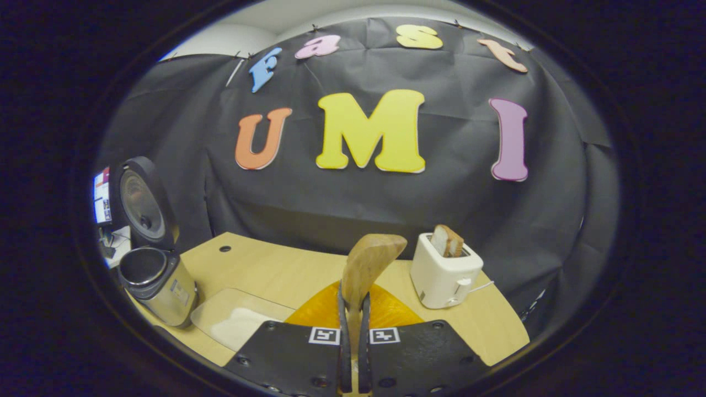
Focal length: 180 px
Relative to the surface at (261, 276), how far back does the surface at (244, 165) sit? In cm, please. A rough figure will do. Return JSON.

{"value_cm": 23}

Which of these is closer to the viewer: the white toaster seen at (444, 273) or the wooden spoon seen at (368, 264)? Return JSON.

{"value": "wooden spoon"}

Depth comparison between the surface at (271, 199) and the surface at (416, 84): which is farther? Return JSON.

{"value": "surface at (271, 199)"}

How far is the surface at (416, 84) away from the wooden spoon seen at (368, 264)? In cm, please. A rough figure will do. Return JSON.

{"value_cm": 65}

How far away does the surface at (380, 317) sit from the point where this was shot? In cm, please. A rough figure will do. Return JSON.

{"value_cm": 9}

distance from camera to the surface at (358, 115)? In cm, please. A rough figure will do. Return JSON.

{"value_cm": 51}

What's the straight distance from the white toaster seen at (444, 273) over to the surface at (261, 276)? In cm, please. A rough figure will do. Return JSON.

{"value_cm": 49}

